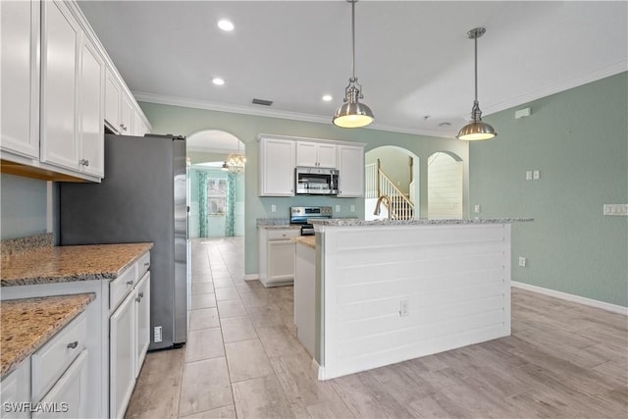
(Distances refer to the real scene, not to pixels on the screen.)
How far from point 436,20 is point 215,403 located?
3.41 m

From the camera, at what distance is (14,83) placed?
1203mm

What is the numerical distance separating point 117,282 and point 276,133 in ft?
12.7

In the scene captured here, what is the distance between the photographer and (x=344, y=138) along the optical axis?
212 inches

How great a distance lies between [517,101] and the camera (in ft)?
14.0

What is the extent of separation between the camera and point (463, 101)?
177 inches

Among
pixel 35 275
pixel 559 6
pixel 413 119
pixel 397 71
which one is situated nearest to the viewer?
pixel 35 275

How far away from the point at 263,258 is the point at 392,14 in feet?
11.4

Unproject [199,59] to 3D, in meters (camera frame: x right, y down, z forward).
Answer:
(-1.27, -1.67, 3.17)

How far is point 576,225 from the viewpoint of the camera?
3645 millimetres

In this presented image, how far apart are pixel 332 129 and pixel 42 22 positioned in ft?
14.0

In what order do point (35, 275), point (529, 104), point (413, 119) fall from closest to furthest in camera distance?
point (35, 275), point (529, 104), point (413, 119)

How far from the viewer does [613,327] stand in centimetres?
289

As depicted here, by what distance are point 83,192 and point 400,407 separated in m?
2.68

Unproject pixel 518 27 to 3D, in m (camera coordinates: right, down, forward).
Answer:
(1.88, -1.67, 2.62)

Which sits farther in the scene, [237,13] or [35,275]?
[237,13]

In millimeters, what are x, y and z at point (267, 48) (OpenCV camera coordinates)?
(-484, -1671, 2959)

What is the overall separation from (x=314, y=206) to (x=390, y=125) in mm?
2327

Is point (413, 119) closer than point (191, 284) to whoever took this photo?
No

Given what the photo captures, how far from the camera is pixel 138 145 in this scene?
2.32 m

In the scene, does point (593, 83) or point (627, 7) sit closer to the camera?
point (627, 7)

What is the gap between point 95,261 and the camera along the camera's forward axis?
5.08 feet

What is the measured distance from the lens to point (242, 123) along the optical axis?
4699 mm
